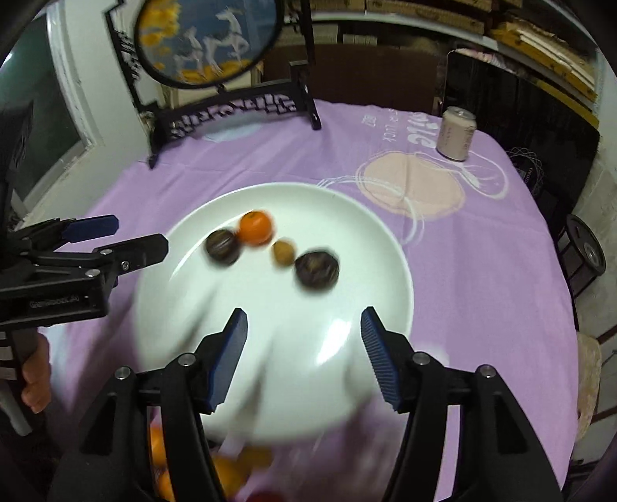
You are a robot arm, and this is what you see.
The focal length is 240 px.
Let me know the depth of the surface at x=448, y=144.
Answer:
341 millimeters.
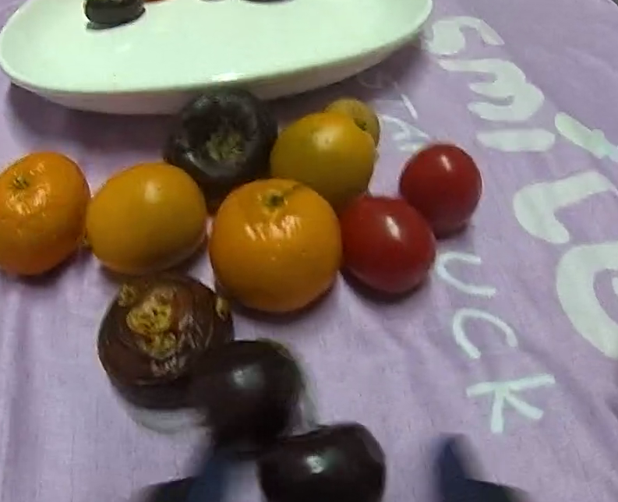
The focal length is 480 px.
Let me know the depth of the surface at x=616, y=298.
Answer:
154 millimeters.
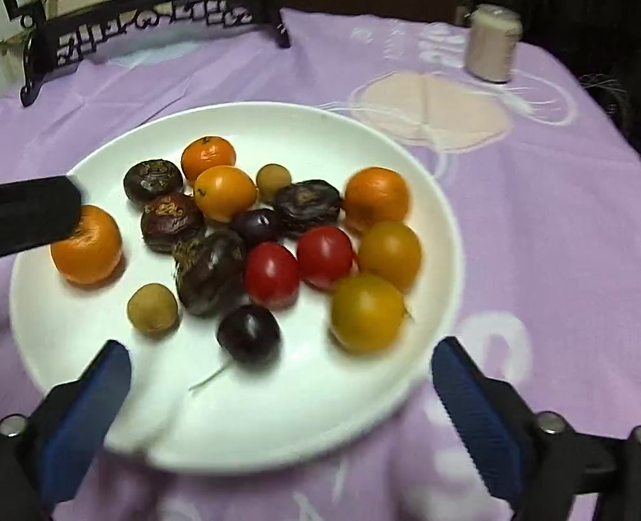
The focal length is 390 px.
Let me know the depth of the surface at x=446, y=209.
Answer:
213 millimeters.
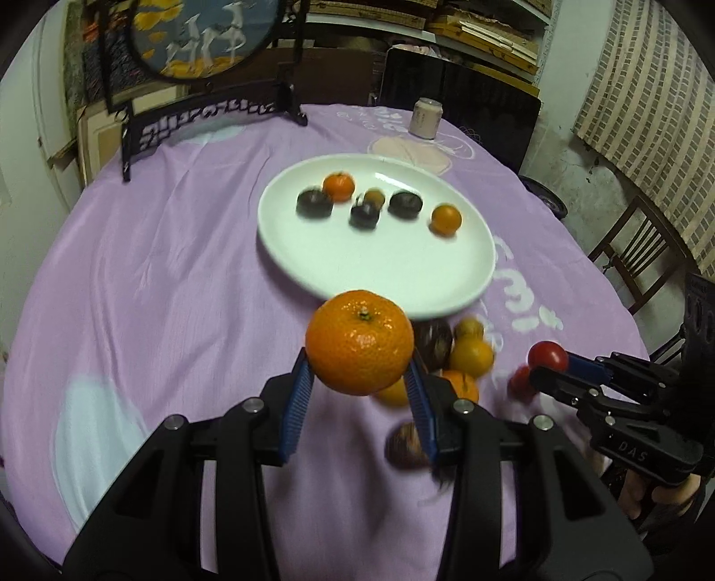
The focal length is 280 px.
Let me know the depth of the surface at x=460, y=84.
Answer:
1001 millimeters.
